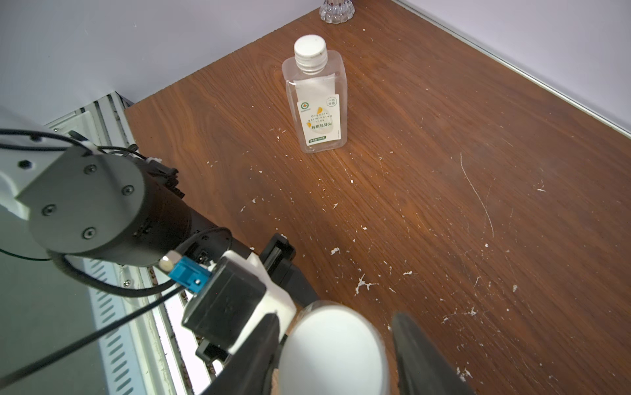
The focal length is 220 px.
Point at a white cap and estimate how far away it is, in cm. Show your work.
Position in the image: (310, 47)
Endpoints: (295, 55), (327, 53)
Apparent size = √((327 − 295)² + (55 − 53)²) = 32 px
Physical size ≈ 3.9 cm
Depth = focal length × physical size ÷ apparent size = 220 × 3.9 ÷ 32 = 26.8 cm
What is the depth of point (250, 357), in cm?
6.7
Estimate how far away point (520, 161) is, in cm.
38.4
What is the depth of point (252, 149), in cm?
41.6
